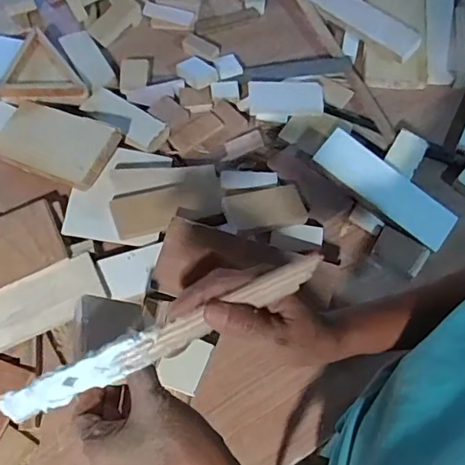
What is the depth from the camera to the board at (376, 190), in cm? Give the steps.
Opposite edges: (323, 142), (448, 237)
Physical size across the view: about 20.3 cm
Size in pixels = sqrt((448 - 323)^2 + (237 - 142)^2) = 157 px
Focal length: about 500 px
Depth = focal length * physical size / size in pixels = 500 * 20.3 / 157 = 64.6 cm
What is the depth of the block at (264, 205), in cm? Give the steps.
Opposite edges: (224, 216), (303, 202)
Physical size across the view: about 10.0 cm
Size in pixels = sqrt((303 - 224)^2 + (216 - 202)^2) = 80 px
Depth = focal length * physical size / size in pixels = 500 * 10.0 / 80 = 62.5 cm
